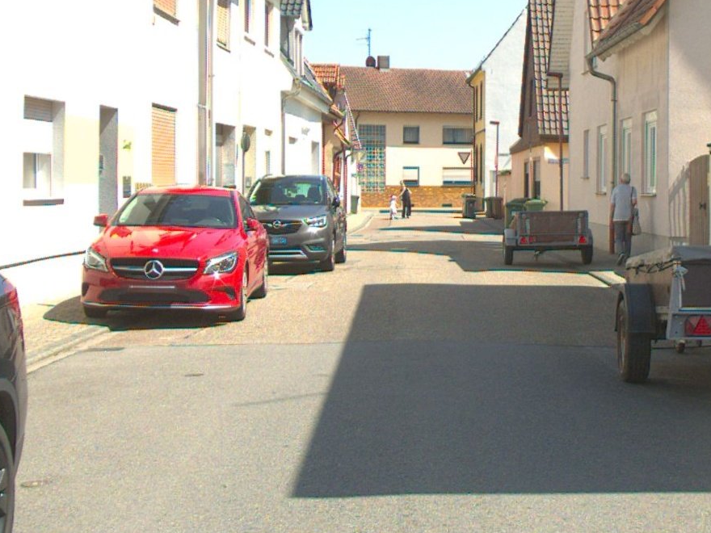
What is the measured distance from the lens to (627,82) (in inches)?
1025

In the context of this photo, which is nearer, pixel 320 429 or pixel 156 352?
pixel 320 429

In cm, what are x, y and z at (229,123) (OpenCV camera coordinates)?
(-272, -296, 2845)

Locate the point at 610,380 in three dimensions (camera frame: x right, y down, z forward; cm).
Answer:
(200, 85, 1019)

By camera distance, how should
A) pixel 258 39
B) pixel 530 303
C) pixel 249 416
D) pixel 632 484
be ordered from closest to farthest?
pixel 632 484
pixel 249 416
pixel 530 303
pixel 258 39

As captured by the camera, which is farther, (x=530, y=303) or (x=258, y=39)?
(x=258, y=39)

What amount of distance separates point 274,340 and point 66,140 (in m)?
5.30

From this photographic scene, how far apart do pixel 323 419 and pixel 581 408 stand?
1.77 meters

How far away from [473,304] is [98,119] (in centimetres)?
578

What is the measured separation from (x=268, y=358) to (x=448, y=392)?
8.20 ft

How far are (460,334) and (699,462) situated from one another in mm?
5762

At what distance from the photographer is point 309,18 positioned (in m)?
39.3

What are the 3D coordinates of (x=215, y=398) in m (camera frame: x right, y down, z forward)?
(-0.98, 0.88, 9.37)

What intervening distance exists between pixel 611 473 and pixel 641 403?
2181 millimetres

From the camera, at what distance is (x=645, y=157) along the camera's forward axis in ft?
80.3

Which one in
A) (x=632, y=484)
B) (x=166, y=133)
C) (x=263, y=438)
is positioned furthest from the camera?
(x=166, y=133)

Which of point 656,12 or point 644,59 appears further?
point 644,59

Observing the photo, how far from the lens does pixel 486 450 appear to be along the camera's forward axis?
7522mm

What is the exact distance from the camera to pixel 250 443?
787cm

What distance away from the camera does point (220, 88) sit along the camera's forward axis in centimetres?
2759

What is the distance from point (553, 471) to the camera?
6.94 metres

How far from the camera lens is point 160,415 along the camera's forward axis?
881 cm

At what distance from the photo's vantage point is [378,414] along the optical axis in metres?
8.54
